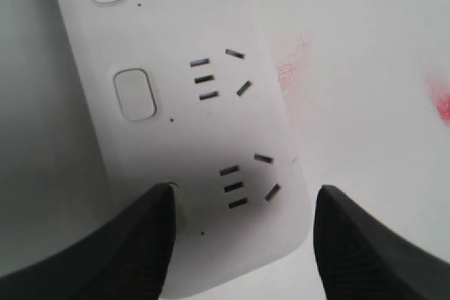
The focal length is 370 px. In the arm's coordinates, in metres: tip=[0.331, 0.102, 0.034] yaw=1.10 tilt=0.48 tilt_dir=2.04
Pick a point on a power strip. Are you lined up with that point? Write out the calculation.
Power strip: pixel (177, 70)
Going straight down, the gripper lands at: (228, 218)
Offset right in the picture ≈ -0.021 m
Offset up in the picture ≈ 0.054 m
Picture right, in the arm's axes = (cos(yaw), sin(yaw)) = (cos(1.10), sin(1.10)) = (0.454, 0.891)
Picture up, in the arm's axes = (-sin(yaw), cos(yaw)) = (-0.891, 0.454)
Move = offset right × picture right + offset up × picture up = -0.021 × (0.454, 0.891) + 0.054 × (-0.891, 0.454) = (-0.058, 0.006) m
Target = tip + move = (0.331, 0.102) + (-0.058, 0.006) = (0.273, 0.108) m
Distance to move = √((-0.058)² + 0.006²) = 0.058 m
Lined up (within 0.02 m)? 0.058 ≥ 0.02, so no
